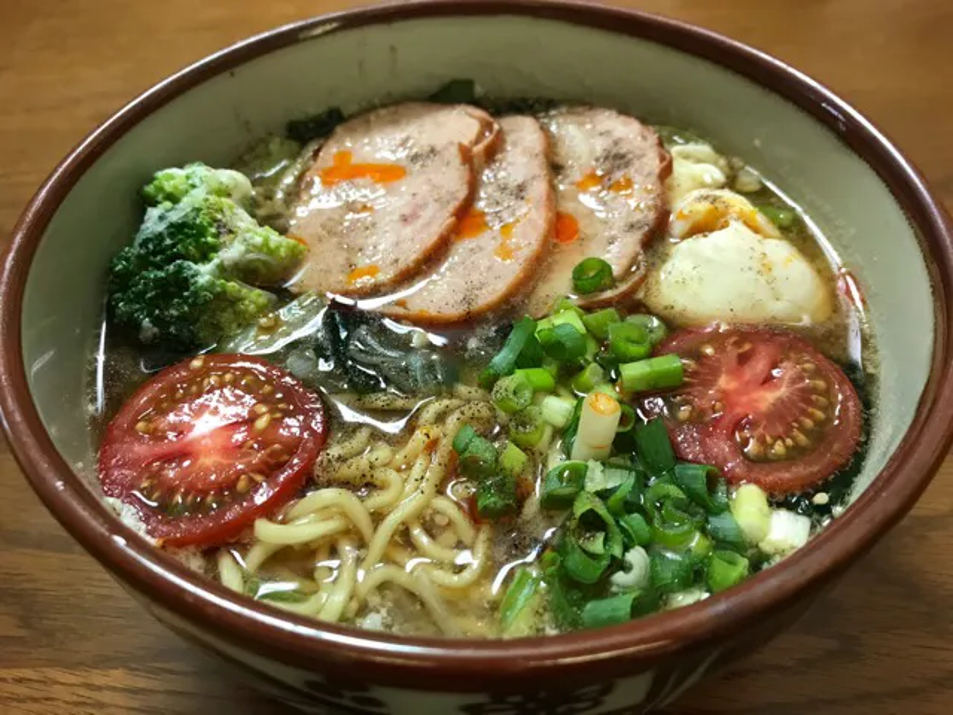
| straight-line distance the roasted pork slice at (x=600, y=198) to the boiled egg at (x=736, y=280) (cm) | 5 |
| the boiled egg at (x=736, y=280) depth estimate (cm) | 35 |
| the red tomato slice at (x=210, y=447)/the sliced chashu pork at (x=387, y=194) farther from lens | sliced chashu pork |
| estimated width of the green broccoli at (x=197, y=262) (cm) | 5 |
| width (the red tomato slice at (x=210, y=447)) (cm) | 5 |
